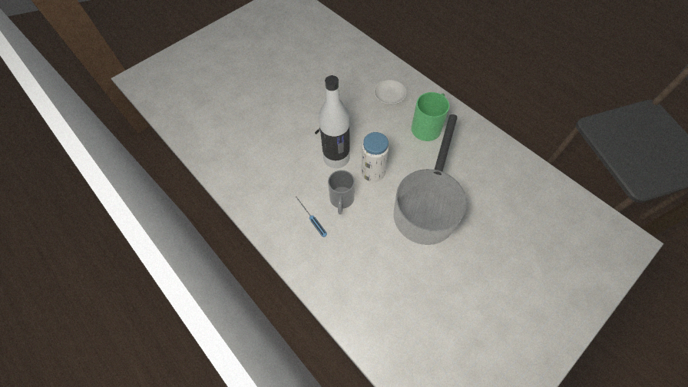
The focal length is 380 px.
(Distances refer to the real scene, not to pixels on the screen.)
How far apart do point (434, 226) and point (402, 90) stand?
46.6 cm

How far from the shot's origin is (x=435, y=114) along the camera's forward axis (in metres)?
1.135

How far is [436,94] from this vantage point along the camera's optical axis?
1.070 metres

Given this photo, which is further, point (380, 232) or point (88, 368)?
point (88, 368)

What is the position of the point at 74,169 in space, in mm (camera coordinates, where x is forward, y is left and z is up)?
(2183, 1536, 138)

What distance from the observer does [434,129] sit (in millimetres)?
1076

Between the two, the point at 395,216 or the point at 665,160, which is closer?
the point at 395,216

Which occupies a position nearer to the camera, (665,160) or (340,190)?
(340,190)

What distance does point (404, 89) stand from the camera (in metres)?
1.197

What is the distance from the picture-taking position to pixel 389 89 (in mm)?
1218

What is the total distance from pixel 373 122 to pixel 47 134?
2.205m

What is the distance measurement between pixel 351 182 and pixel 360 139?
7.33 inches

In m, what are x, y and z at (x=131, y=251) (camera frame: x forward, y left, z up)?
(1.939, 1.076, -0.294)

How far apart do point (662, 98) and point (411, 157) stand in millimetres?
1404

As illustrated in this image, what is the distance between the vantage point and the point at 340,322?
0.884 meters

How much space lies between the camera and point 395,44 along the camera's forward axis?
8.605 ft

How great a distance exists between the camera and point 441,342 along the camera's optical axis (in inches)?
33.80
